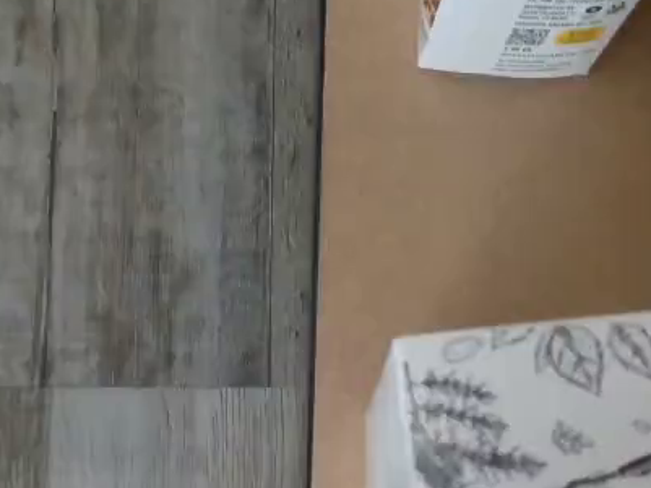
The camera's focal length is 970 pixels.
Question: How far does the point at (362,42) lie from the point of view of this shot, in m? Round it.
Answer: About 0.33 metres.

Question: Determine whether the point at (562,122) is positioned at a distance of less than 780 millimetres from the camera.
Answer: Yes.

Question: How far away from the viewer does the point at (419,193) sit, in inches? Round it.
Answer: About 13 inches.

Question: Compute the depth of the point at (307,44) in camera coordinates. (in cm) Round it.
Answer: About 41 centimetres.

